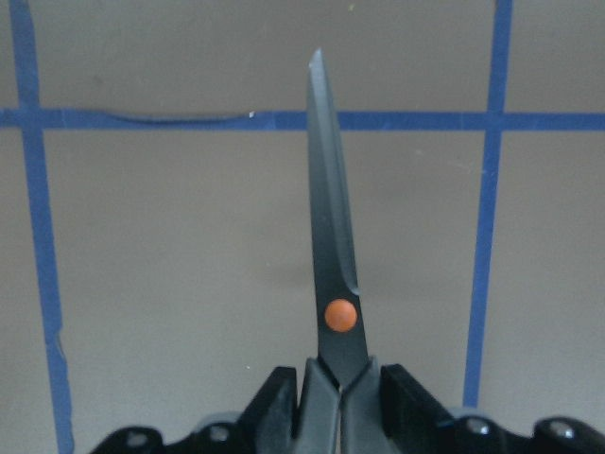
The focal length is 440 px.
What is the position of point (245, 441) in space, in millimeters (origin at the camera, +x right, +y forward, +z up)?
(-13, 98, -48)

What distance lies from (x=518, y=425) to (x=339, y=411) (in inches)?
8.44

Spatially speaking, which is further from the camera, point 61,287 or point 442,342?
point 442,342

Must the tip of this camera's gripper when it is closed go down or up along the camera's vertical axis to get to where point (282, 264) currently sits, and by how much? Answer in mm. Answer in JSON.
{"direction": "up", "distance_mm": 37}

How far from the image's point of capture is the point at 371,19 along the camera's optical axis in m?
0.23

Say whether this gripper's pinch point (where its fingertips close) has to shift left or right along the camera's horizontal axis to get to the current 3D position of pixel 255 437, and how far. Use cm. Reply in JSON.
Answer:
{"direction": "left", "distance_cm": 2.3}

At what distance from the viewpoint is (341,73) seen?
0.23 metres

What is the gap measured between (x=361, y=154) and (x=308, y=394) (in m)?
0.14

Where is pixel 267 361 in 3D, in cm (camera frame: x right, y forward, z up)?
(-2.1, 25.4, -7.8)

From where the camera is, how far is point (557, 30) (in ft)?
0.79

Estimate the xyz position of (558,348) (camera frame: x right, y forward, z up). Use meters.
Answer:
(0.161, 0.278, -0.077)

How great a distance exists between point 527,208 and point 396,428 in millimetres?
192

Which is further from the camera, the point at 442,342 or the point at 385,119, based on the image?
the point at 442,342

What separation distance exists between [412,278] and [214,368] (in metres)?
0.13

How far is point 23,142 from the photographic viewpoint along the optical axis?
21.7 cm

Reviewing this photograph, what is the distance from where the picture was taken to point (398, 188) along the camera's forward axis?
9.66 inches

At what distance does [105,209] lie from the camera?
0.23m

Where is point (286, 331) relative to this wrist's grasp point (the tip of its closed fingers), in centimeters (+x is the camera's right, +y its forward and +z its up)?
(-2.2, 9.2, -0.2)

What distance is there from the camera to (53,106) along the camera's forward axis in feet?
0.71

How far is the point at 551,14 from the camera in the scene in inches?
9.35

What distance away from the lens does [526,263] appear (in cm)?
26.4

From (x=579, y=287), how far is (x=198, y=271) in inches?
9.08

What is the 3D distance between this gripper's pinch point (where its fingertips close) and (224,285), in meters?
0.10

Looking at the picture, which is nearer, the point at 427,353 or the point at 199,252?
the point at 199,252

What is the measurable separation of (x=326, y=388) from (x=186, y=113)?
0.15 metres
